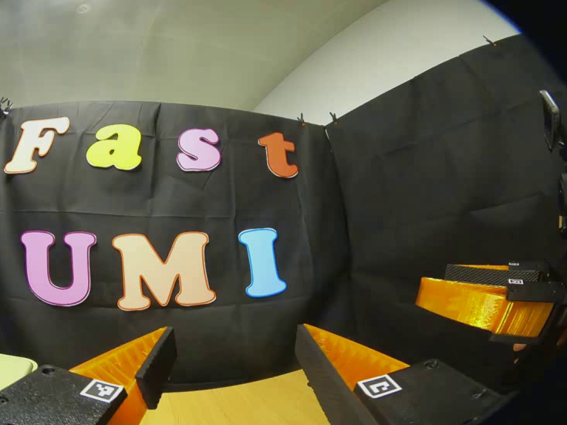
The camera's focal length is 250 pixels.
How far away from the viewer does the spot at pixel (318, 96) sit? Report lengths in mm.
1499
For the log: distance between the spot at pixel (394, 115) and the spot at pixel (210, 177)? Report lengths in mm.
817
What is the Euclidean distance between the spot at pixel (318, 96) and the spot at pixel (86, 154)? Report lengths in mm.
1451
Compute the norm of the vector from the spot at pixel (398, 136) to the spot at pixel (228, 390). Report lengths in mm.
1193
